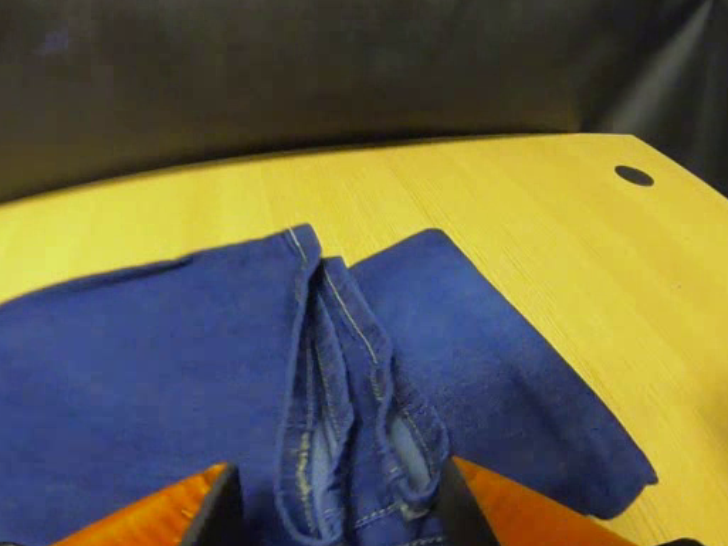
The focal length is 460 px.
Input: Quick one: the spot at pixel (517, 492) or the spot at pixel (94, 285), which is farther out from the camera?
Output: Probably the spot at pixel (94, 285).
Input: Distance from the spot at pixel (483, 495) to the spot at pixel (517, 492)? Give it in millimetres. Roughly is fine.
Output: It's about 10 mm.
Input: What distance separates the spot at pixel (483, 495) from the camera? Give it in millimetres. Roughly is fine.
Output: That's 110 mm.
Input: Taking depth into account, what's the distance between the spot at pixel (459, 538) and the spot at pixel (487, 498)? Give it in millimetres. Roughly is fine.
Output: 18 mm
